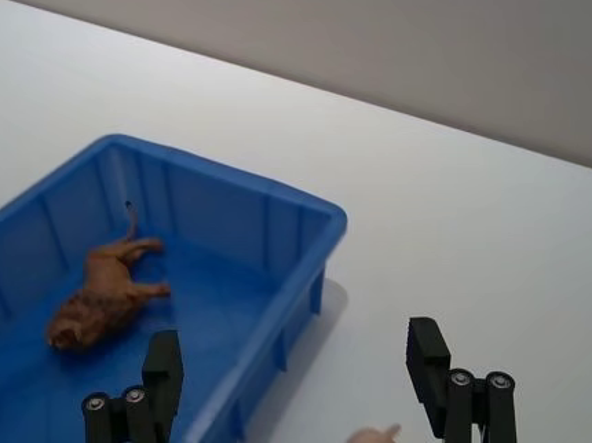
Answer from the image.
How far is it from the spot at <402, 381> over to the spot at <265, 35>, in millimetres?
Approximately 415 mm.
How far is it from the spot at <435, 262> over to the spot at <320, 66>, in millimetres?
Approximately 287 mm.
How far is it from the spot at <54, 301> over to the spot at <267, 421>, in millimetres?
Approximately 153 mm.
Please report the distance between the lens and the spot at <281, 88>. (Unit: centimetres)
About 56.7 cm from the camera.
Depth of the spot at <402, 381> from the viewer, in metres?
That's 0.309 m.
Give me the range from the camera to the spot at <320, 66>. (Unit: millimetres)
Its depth is about 580 mm.
